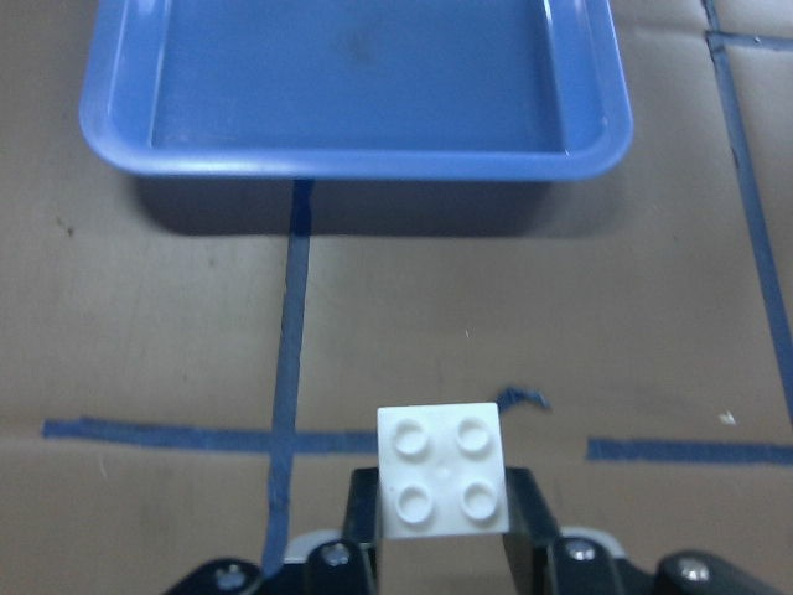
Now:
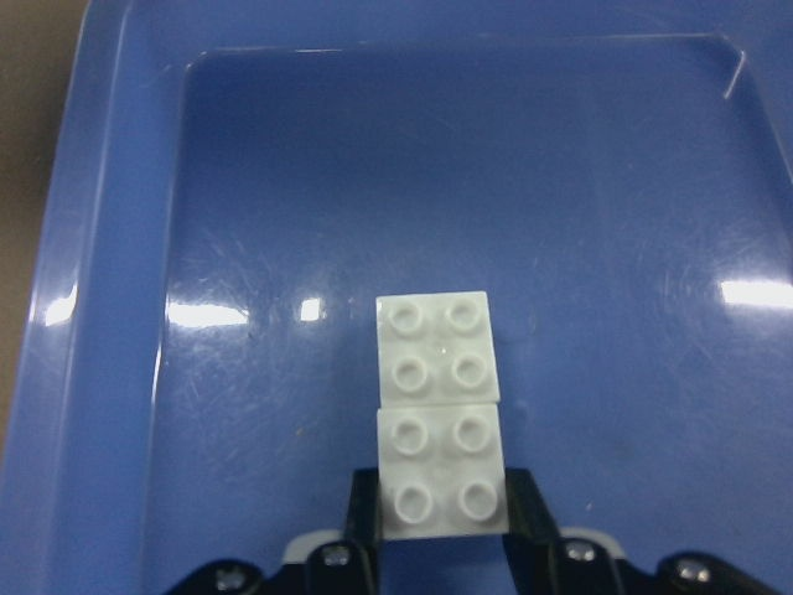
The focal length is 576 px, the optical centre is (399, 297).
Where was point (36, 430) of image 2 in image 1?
out of view
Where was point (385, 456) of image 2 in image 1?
moved
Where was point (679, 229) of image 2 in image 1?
out of view
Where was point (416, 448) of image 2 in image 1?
moved
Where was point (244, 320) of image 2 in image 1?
out of view
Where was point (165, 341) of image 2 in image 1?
out of view
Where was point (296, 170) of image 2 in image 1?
out of view
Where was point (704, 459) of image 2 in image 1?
out of view
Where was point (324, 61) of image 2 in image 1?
out of view
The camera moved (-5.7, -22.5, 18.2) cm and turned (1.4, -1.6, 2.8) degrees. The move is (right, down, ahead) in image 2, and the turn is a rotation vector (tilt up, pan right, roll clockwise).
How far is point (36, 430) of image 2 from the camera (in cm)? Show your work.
In image 1: out of view, so can't triangulate
Estimated depth ≈ 14.5 cm
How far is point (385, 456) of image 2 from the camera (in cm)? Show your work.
In image 1: it moved, so can't triangulate
Estimated depth ≈ 14.9 cm
